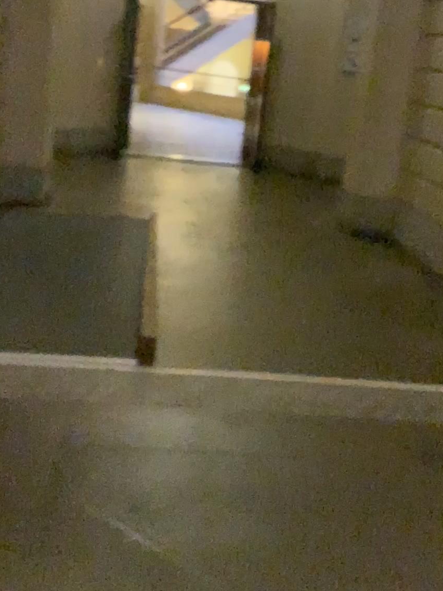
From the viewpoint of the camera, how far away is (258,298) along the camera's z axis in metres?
5.01

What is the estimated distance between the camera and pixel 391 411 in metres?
2.66

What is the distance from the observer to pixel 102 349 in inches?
122

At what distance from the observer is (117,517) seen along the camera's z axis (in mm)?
1950

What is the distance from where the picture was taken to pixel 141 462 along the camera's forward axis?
220cm

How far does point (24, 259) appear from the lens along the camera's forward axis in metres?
4.34

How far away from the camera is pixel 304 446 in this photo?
7.76 feet

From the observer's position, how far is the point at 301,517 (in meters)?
2.02

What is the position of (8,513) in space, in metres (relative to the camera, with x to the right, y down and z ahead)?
(-0.47, 0.48, 1.93)

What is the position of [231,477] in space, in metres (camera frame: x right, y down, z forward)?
(0.03, 0.45, 2.17)

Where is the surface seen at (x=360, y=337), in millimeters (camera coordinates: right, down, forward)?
(753, 227, 4590)

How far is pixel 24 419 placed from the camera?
2.36 metres
